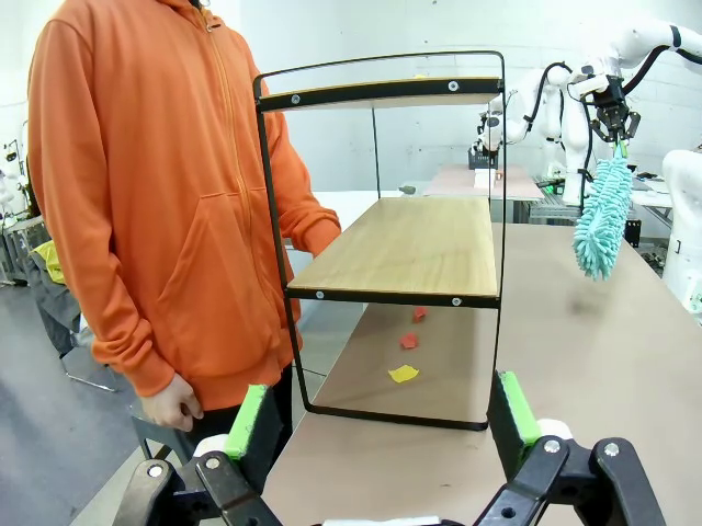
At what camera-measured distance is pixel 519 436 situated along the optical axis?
0.331 feet

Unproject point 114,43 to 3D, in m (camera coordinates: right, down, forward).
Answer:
(-0.314, -0.307, 0.371)

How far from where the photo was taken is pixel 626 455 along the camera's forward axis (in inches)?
3.20

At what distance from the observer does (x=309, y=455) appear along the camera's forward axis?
38.1 cm

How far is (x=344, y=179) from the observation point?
10.995ft

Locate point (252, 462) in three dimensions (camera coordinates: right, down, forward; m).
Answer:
(-0.032, 0.054, 0.107)

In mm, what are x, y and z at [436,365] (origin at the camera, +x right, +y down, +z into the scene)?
(102, 110, 511)

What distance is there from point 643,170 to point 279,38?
3200mm

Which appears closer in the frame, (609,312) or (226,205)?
(226,205)

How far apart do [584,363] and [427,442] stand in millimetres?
255

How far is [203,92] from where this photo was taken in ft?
1.62

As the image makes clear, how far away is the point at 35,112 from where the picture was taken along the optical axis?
34.0cm

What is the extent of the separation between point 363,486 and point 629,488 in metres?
0.31

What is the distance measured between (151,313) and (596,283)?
0.77 m

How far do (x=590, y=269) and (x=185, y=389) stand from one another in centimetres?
62.8

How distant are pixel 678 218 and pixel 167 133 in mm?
1083

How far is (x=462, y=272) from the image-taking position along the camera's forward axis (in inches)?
14.83

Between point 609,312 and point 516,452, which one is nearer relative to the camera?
point 516,452

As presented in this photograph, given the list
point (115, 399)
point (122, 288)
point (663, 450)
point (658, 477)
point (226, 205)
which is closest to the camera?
point (658, 477)

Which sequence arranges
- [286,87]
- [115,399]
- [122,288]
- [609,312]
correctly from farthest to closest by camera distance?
[286,87] → [115,399] → [609,312] → [122,288]

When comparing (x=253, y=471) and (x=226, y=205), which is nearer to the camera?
(x=253, y=471)

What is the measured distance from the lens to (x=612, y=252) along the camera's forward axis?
20.87 inches

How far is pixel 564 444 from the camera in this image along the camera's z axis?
9.1 centimetres
